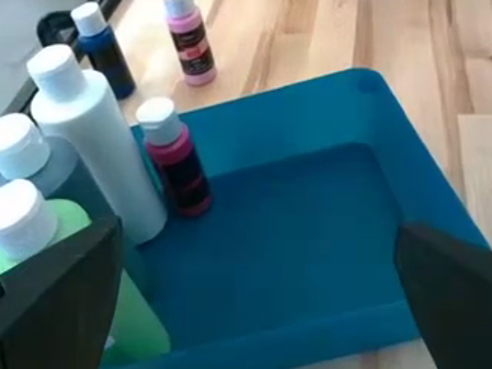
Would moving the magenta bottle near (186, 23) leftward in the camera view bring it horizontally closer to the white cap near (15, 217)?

Yes

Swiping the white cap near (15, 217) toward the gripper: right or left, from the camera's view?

Right

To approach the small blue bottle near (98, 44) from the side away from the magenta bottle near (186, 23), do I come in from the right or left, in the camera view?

Left

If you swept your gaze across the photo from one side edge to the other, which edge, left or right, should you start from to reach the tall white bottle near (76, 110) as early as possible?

Left

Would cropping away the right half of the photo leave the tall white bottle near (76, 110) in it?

Yes

